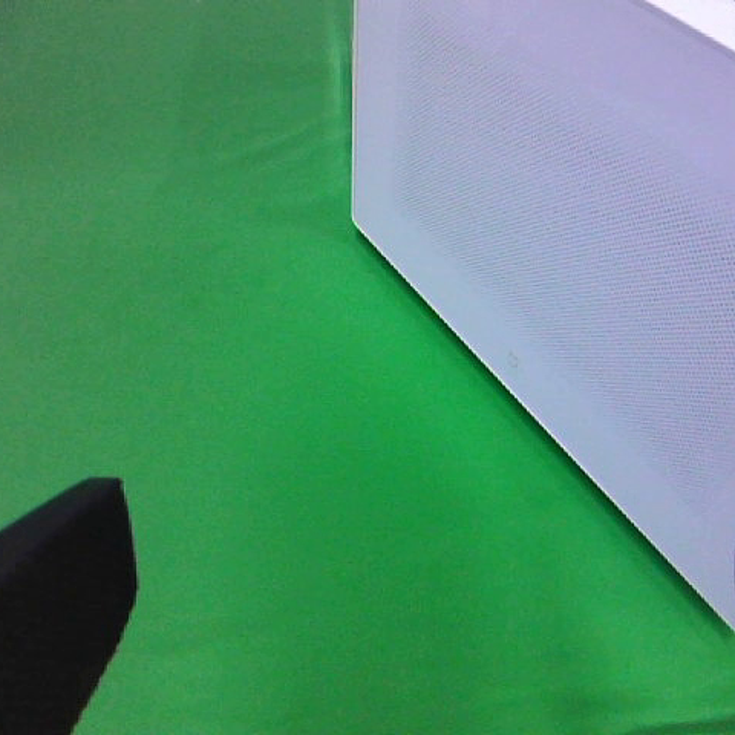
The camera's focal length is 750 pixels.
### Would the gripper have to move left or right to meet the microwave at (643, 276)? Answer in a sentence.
With respect to the fingers, the microwave at (643, 276) is located on the right.

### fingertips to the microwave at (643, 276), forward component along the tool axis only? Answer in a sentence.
Projected onto the approach axis, the distance from the fingertips to the microwave at (643, 276) comes to 0.181m.

